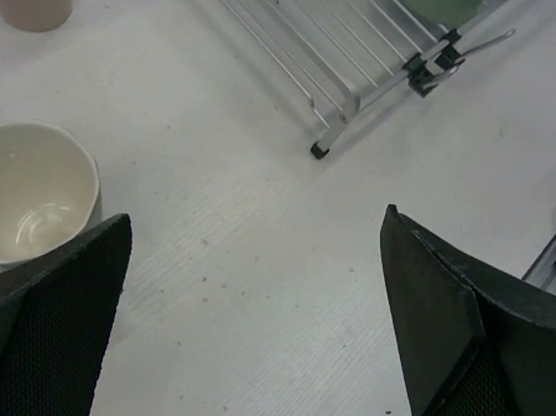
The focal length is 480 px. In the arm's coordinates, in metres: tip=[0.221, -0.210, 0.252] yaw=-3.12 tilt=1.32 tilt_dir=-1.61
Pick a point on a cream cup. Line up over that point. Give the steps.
Cream cup: pixel (15, 192)
Going straight down, the gripper lands at: (191, 341)
Offset right in the picture ~ -0.127 m
Offset up in the picture ~ 0.082 m
Picture right, in the arm's axes = (cos(yaw), sin(yaw)) = (cos(-3.12), sin(-3.12)) = (-1.000, -0.022)
Picture up, in the arm's axes = (-sin(yaw), cos(yaw)) = (0.022, -1.000)
Move = offset right * picture right + offset up * picture up = -0.127 * (-1.000, -0.022) + 0.082 * (0.022, -1.000) = (0.129, -0.079) m
Target = tip + move = (0.221, -0.210) + (0.129, -0.079) = (0.350, -0.289) m
Length of the move = sqrt(0.129**2 + (-0.079)**2) = 0.151 m
Lined up already (within 0.02 m)? 0.151 >= 0.02, so no
